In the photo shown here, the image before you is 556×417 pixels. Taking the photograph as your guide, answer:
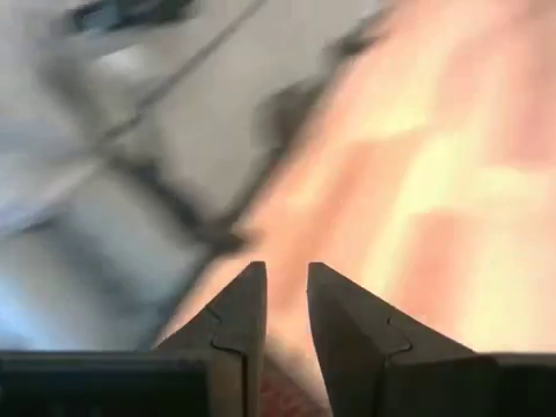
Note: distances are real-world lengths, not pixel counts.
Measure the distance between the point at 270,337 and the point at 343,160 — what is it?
190mm

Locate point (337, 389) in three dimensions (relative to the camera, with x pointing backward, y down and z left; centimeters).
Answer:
(-8.1, 3.9, -1.3)

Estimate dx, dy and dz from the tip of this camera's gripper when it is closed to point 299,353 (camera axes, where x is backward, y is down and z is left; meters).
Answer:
(-0.155, 0.083, -0.012)

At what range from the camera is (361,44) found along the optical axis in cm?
51.9

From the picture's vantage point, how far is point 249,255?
0.326 metres

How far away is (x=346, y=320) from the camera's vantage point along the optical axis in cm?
7.5

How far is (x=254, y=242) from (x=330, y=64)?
0.295 m

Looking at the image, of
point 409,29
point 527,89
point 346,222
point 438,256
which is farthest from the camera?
point 409,29

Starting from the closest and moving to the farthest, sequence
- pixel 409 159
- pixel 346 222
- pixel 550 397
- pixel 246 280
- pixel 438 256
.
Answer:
1. pixel 550 397
2. pixel 246 280
3. pixel 438 256
4. pixel 346 222
5. pixel 409 159

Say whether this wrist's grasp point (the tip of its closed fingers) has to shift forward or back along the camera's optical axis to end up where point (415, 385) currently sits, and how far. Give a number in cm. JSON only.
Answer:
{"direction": "back", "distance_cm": 5.7}

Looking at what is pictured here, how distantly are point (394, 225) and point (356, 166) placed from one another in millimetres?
78

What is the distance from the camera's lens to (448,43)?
1.574 ft

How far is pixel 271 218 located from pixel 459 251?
15.5 centimetres

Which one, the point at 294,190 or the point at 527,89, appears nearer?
the point at 294,190

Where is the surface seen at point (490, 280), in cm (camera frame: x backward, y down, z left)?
(-27.6, 5.1, -15.0)

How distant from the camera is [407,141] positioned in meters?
0.381

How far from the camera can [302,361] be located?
0.261m

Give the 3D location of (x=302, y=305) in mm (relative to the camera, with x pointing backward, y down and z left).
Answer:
(-288, 74, -19)

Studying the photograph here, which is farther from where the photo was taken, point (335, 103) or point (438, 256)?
point (335, 103)

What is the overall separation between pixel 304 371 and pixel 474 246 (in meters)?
0.160

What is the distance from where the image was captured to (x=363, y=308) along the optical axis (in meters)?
0.077

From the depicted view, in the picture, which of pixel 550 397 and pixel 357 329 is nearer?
pixel 550 397

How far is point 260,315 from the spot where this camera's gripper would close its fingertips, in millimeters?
35

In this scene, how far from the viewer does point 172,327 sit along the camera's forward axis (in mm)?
295

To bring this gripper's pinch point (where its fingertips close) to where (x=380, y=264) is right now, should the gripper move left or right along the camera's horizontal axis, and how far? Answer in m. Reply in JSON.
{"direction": "right", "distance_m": 0.077}

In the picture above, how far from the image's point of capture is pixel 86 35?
0.573 m

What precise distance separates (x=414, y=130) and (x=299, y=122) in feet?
0.391
